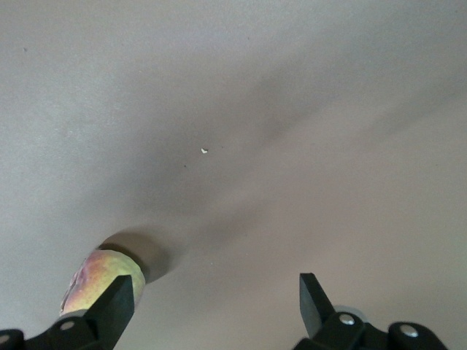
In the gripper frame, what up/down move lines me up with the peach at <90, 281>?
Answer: Down 1.8 in.
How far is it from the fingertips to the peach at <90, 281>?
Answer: 6.0 in.
